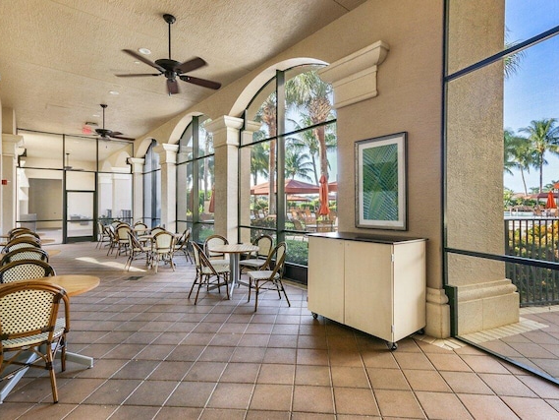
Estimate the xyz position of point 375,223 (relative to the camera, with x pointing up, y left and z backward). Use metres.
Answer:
(-0.16, -1.09, -3.51)

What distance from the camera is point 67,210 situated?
10.9 metres

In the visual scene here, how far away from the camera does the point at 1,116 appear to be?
778 centimetres

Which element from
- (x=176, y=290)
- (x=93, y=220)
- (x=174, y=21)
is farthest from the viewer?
(x=93, y=220)

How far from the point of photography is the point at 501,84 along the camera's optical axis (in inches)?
110

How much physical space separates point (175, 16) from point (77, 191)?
9336 millimetres

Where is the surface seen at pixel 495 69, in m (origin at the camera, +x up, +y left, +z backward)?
(1.31, -2.01, -2.83)

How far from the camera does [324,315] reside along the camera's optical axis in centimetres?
337

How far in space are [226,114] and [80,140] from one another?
798 cm

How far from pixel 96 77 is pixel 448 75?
5.97 metres

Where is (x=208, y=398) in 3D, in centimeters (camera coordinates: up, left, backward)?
(-126, 47, -212)

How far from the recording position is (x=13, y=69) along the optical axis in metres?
5.68

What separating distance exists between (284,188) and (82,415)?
13.4 ft

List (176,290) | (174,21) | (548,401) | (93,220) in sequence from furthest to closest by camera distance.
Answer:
(93,220) > (176,290) > (174,21) > (548,401)

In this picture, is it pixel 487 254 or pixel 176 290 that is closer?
pixel 487 254

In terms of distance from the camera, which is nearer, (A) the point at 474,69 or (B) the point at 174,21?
(A) the point at 474,69

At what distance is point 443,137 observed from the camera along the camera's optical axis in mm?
2949

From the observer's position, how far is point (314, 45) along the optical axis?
4396 mm

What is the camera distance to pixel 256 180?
6521 mm

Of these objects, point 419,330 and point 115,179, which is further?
point 115,179

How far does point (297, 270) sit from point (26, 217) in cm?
1201

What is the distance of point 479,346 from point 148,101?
764cm

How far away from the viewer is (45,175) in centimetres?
1450
